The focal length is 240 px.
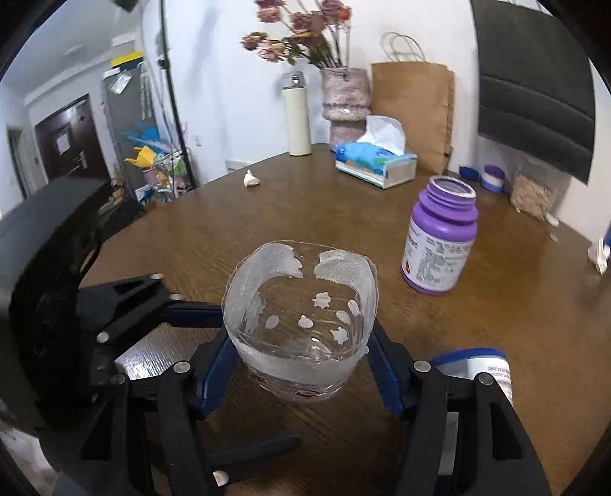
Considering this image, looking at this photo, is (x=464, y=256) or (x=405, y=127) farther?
(x=405, y=127)

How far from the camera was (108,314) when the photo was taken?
10.1 cm

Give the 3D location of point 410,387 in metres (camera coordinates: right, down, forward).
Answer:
(0.039, 0.046, 0.069)

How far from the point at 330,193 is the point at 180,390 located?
1.187 ft

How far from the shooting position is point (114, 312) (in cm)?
10.5

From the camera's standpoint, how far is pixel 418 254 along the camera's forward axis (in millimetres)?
184

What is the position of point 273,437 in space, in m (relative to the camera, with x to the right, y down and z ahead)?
(-0.018, 0.116, 0.120)

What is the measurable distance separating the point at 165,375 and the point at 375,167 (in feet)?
1.310

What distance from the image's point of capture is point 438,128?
386mm

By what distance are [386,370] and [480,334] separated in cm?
14.7

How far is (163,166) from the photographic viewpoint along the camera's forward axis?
1486 mm

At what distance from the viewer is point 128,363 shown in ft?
0.528

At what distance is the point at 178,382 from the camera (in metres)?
0.065

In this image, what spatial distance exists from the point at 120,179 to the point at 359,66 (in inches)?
109.07

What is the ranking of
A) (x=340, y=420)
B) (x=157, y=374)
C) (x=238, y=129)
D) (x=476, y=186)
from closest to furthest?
(x=340, y=420) → (x=157, y=374) → (x=476, y=186) → (x=238, y=129)

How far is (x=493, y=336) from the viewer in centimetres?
14.8

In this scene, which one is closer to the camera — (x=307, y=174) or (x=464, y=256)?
(x=464, y=256)

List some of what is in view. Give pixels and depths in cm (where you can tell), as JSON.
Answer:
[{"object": "clear plastic cup", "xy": [300, 324]}, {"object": "purple open bottle", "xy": [439, 237], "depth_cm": 16.0}, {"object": "blue-capped bottle", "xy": [481, 366]}, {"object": "tissue box", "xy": [376, 162], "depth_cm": 36.1}, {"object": "wooden table", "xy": [497, 343]}]
